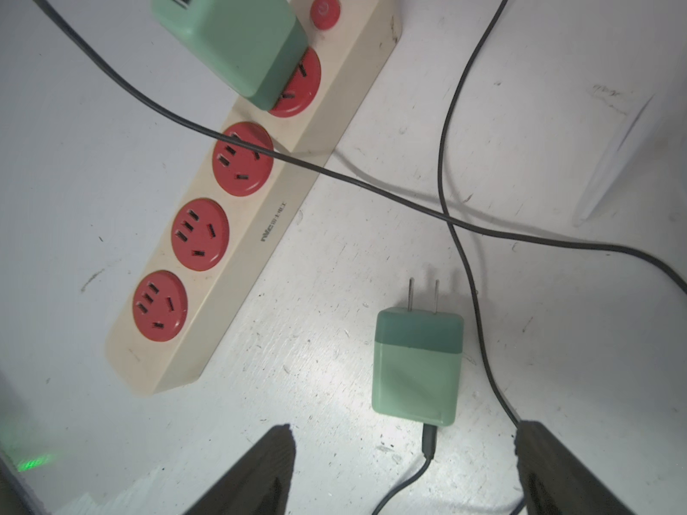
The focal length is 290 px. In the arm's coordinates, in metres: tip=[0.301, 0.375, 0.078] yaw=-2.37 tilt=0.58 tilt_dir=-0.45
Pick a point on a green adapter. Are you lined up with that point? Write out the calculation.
Green adapter: at (238, 48)
Going straight down, the gripper lands at: (405, 392)
Offset right in the image ≈ -0.061 m
Offset up in the image ≈ 0.134 m
Image right, in the arm's axes = (cos(yaw), sin(yaw)) = (cos(-2.37), sin(-2.37)) = (-0.717, -0.697)
Image up, in the arm's axes = (-sin(yaw), cos(yaw)) = (0.697, -0.717)
Move = offset right × image right + offset up × image up = -0.061 × (-0.717, -0.697) + 0.134 × (0.697, -0.717) = (0.137, -0.054) m
New position = tip + move = (0.301, 0.375) + (0.137, -0.054) = (0.438, 0.321) m
Length of the move = √(0.137² + (-0.054)²) = 0.147 m
Lined up (within 0.02 m)? 0.147 ≥ 0.02, so no
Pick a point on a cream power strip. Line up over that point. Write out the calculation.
Cream power strip: at (265, 240)
Going straight down, the gripper lands at: (405, 392)
Offset right in the image ≈ -0.083 m
Offset up in the image ≈ 0.071 m
Image right, in the arm's axes = (cos(yaw), sin(yaw)) = (cos(-2.37), sin(-2.37)) = (-0.717, -0.697)
Image up, in the arm's axes = (-sin(yaw), cos(yaw)) = (0.697, -0.717)
Move = offset right × image right + offset up × image up = -0.083 × (-0.717, -0.697) + 0.071 × (0.697, -0.717) = (0.109, 0.007) m
New position = tip + move = (0.301, 0.375) + (0.109, 0.007) = (0.410, 0.382) m
Length of the move = √(0.109² + 0.007²) = 0.109 m
Lined up before moving (within 0.02 m)? 0.109 ≥ 0.02, so no
